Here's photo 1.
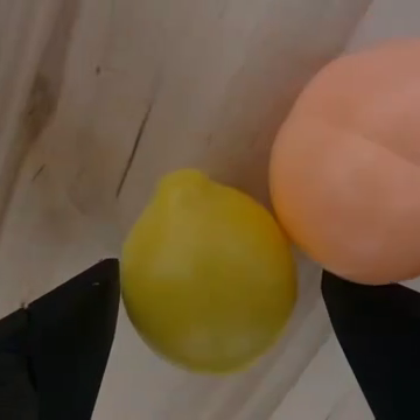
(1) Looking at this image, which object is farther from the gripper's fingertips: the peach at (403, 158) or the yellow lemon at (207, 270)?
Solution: peach
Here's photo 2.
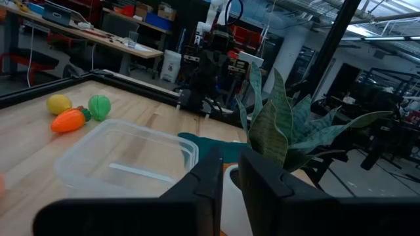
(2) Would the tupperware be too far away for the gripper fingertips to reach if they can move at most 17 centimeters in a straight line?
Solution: Yes.
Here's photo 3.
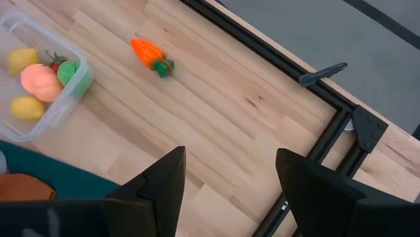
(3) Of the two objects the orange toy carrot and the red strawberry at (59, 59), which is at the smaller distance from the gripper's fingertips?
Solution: orange toy carrot
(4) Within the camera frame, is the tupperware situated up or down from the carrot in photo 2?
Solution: down
